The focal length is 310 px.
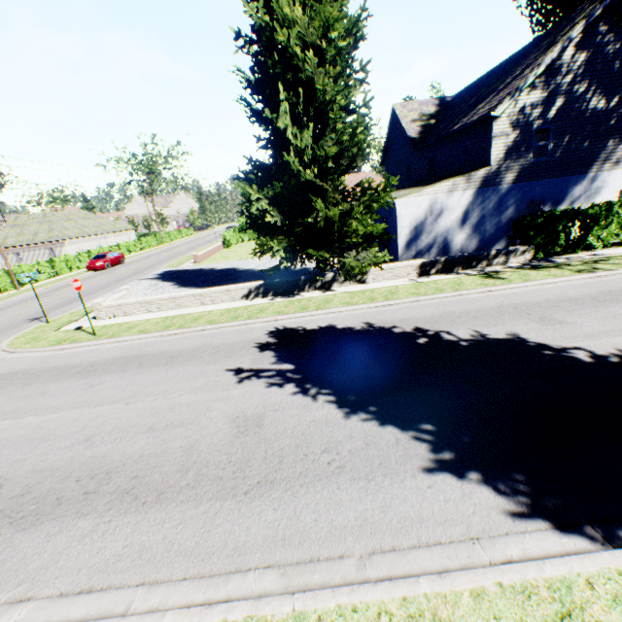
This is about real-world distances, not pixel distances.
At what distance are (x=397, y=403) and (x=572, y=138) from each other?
18748mm

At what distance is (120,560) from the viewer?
3.97 meters

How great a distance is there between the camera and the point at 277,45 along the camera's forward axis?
11.5 meters

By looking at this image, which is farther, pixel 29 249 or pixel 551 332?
pixel 29 249

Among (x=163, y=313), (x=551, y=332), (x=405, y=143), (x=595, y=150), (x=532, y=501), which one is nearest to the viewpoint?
(x=532, y=501)

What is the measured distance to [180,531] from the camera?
13.9 ft

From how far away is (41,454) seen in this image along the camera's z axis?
240 inches

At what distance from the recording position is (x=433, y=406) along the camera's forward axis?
19.5 feet

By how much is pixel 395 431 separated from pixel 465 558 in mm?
2075

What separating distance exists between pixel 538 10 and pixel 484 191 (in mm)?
16199

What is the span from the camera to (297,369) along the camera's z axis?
7.92m

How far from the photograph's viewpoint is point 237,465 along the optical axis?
5203 millimetres

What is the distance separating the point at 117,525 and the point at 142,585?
1118mm

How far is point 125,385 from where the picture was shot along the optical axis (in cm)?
831

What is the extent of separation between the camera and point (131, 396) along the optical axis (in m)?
7.75

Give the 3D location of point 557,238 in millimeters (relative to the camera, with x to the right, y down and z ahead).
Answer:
(11313, -3325, 14281)

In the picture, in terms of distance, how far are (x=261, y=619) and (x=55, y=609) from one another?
247 centimetres

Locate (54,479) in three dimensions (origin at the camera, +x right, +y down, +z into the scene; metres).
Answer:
(-4.46, 2.94, 5.42)

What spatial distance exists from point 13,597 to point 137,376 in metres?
5.39

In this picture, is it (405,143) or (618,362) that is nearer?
(618,362)

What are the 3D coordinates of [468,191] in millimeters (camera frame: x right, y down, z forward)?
(8458, -6376, 16656)

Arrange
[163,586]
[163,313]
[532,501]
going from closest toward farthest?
[163,586] < [532,501] < [163,313]

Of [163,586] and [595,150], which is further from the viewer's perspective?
[595,150]
